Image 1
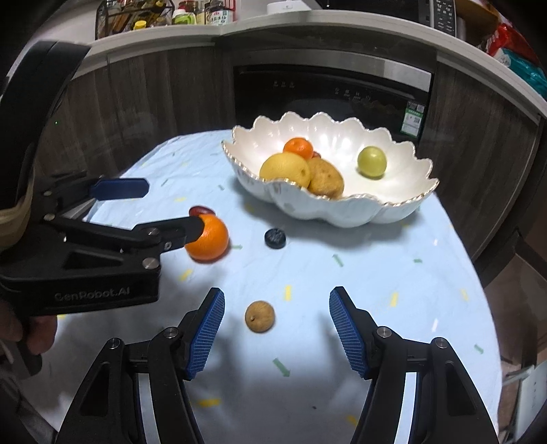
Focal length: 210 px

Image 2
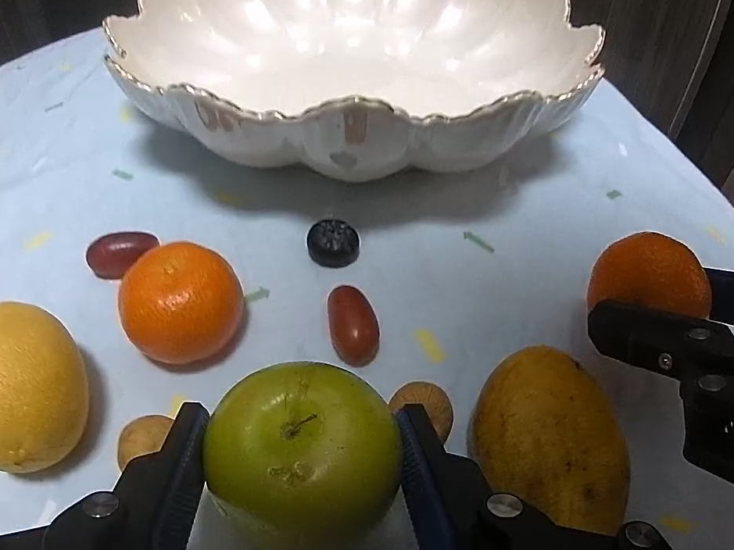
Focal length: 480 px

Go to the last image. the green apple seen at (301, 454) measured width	43 millimetres
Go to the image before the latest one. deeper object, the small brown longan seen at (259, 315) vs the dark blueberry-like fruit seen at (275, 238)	the dark blueberry-like fruit
